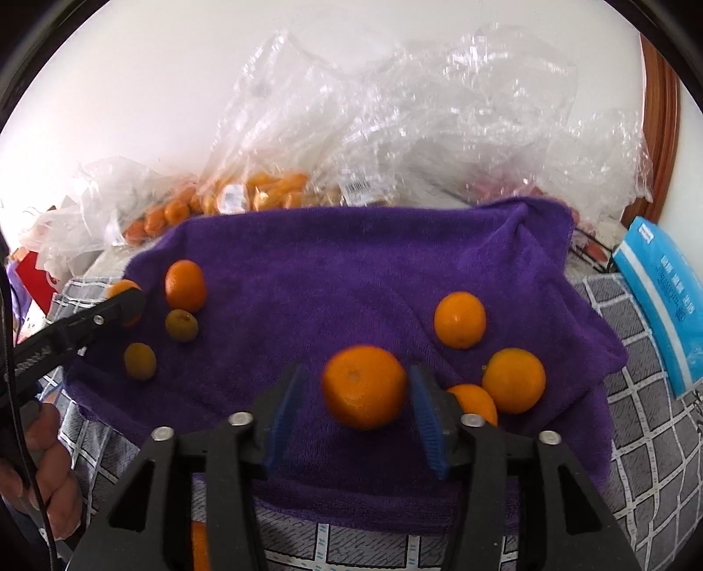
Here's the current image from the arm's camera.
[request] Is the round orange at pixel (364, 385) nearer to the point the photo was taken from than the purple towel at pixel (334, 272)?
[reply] Yes.
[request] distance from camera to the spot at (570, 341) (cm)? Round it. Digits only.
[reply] 11
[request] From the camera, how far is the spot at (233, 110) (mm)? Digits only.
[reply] 235
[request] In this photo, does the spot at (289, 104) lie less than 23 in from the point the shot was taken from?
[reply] Yes.
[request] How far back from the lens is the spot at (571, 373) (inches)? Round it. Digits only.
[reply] 4
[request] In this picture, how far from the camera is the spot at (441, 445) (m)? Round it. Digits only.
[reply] 0.07
